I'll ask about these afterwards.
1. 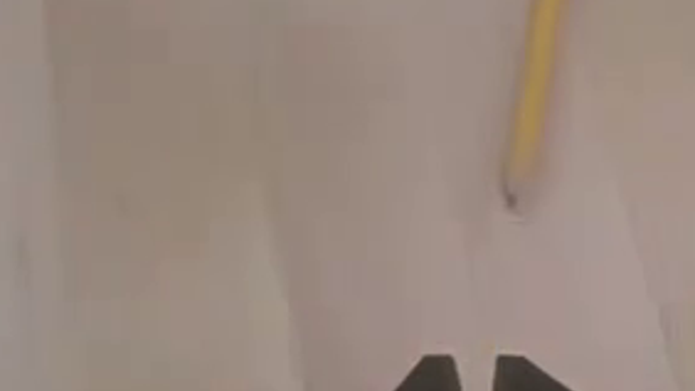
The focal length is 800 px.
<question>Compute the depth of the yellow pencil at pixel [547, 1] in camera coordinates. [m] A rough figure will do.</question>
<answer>0.22 m</answer>
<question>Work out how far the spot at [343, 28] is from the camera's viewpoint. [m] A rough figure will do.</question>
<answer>0.22 m</answer>
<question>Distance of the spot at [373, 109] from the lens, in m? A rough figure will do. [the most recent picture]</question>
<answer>0.21 m</answer>
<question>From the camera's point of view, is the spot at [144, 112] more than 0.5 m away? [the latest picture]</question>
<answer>No</answer>
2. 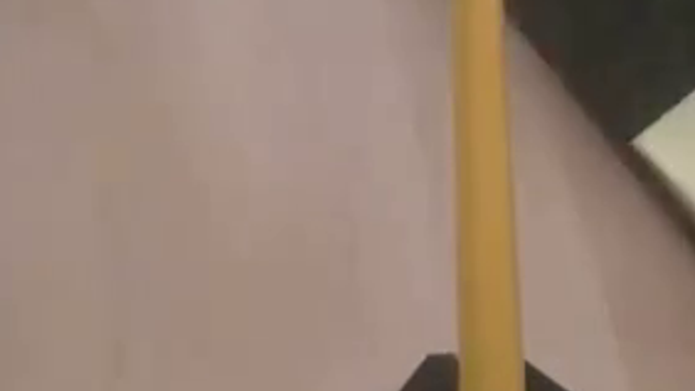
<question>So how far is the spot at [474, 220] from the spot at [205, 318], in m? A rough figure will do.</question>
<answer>0.12 m</answer>
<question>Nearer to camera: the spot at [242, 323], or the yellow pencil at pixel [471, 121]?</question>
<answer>The yellow pencil at pixel [471, 121]</answer>
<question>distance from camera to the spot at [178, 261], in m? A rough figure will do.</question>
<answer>0.21 m</answer>
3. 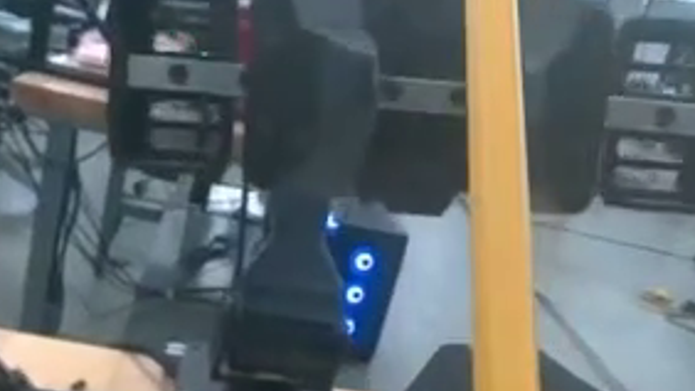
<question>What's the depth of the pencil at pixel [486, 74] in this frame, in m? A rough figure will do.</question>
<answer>0.11 m</answer>
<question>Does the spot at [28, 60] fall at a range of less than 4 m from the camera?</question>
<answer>Yes</answer>
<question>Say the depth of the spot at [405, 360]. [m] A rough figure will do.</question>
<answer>2.89 m</answer>
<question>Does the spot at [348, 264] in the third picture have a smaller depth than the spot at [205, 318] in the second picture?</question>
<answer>No</answer>
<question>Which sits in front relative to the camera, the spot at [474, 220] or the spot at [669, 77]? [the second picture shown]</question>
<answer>The spot at [474, 220]</answer>
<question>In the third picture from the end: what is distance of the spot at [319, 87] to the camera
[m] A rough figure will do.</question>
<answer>0.21 m</answer>
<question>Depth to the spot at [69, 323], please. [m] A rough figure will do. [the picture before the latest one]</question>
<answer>0.20 m</answer>
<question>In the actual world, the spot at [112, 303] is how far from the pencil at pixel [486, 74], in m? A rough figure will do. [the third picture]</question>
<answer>2.41 m</answer>
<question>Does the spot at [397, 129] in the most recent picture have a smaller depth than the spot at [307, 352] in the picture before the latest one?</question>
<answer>No</answer>
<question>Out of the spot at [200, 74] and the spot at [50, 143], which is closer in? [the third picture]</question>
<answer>The spot at [200, 74]</answer>
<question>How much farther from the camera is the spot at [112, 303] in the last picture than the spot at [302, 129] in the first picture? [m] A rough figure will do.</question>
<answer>2.18 m</answer>
